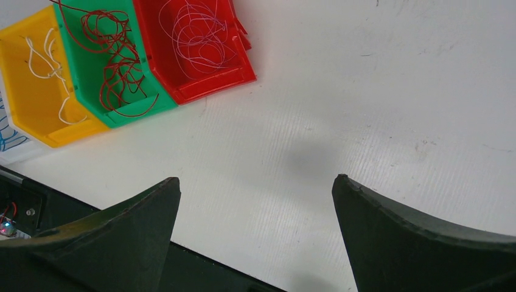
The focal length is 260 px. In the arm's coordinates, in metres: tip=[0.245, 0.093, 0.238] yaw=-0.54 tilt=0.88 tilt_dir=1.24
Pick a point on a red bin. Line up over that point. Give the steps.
Red bin: at (196, 47)
Spot straight below the gripper: (297, 156)
Offset right in the image ~ -0.146 m
Offset up in the image ~ 0.161 m
Image right, in the arm's axes = (cos(yaw), sin(yaw)) = (cos(-0.54), sin(-0.54)) = (0.858, -0.514)
Image up, in the arm's axes = (-sin(yaw), cos(yaw)) = (0.514, 0.858)
Move = offset right * image right + offset up * image up = -0.146 * (0.858, -0.514) + 0.161 * (0.514, 0.858) = (-0.043, 0.213) m
New position = tip + move = (0.245, 0.093) + (-0.043, 0.213) = (0.202, 0.306) m
Length of the move = sqrt((-0.043)**2 + 0.213**2) = 0.217 m
Lined up before the move (within 0.02 m)? 0.217 >= 0.02, so no
